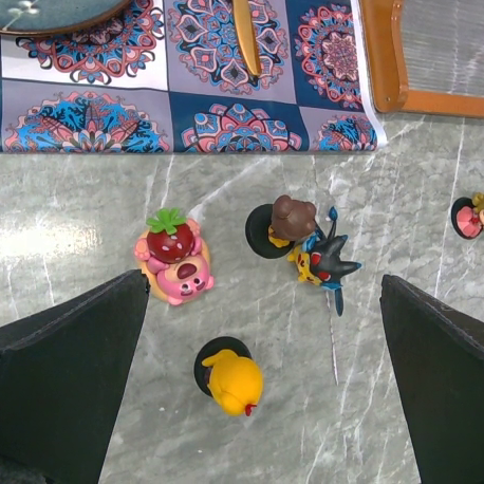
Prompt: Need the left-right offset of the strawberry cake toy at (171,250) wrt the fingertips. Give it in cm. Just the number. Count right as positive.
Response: -6.6

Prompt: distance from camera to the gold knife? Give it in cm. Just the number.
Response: 36.6

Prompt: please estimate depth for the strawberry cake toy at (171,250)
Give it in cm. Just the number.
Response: 27.2

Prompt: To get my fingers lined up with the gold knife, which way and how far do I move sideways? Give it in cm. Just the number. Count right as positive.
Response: -2.9

